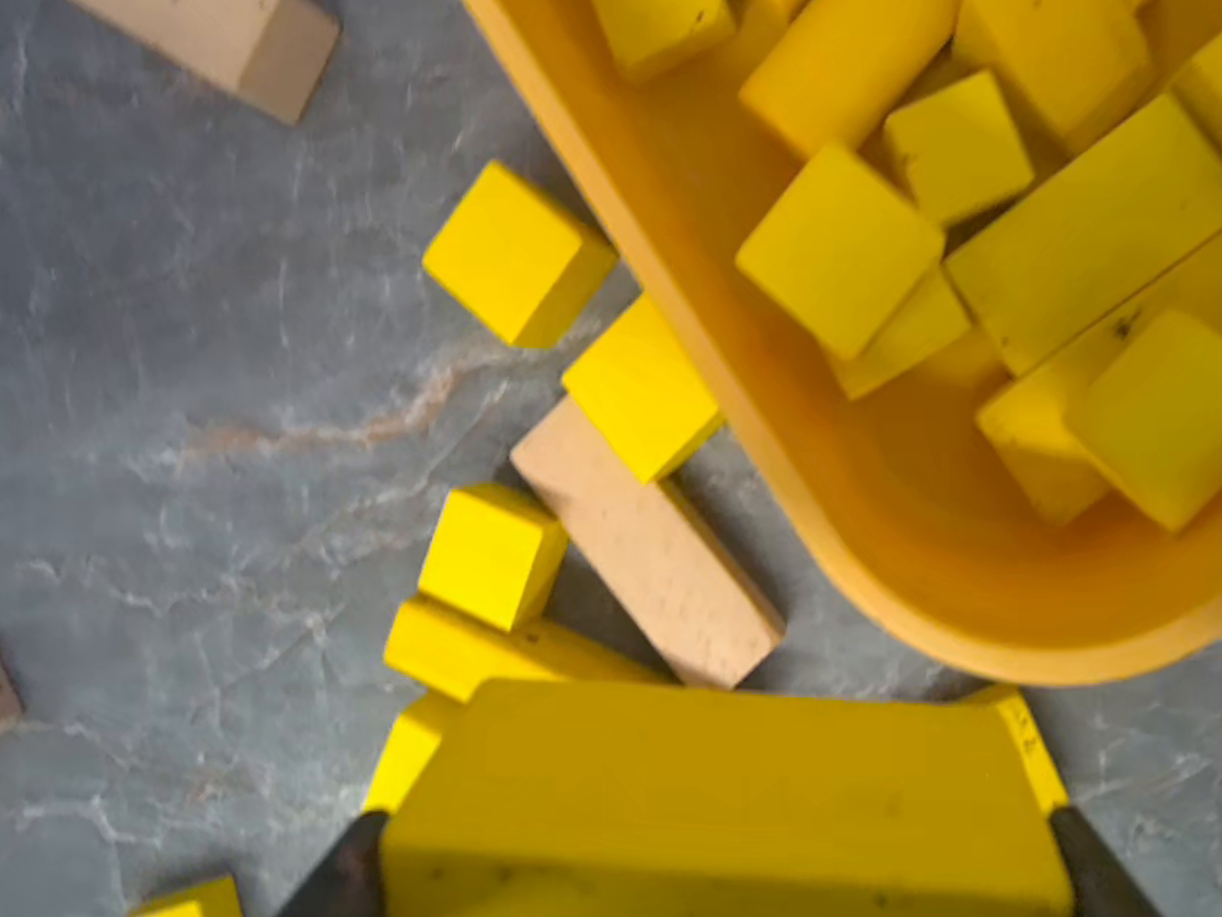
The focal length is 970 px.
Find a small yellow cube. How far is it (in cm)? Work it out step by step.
Position in the image: (631, 380)
Endpoints: (601, 336), (694, 453)
Size in pixels = √((694 − 601)² + (453 − 336)²) = 149 px
Actual size ≈ 3.3 cm
Depth = focal length × actual size / size in pixels = 970 × 3.3 / 149 = 21.5 cm
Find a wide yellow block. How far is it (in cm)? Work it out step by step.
Position in the image: (844, 249)
Endpoints: (778, 198), (900, 304)
Size in pixels = √((900 − 778)² + (304 − 198)²) = 162 px
Actual size ≈ 2.9 cm
Depth = focal length × actual size / size in pixels = 970 × 2.9 / 162 = 17.4 cm
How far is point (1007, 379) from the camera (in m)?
0.230
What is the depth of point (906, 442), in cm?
23.3
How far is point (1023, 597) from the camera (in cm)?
19.3
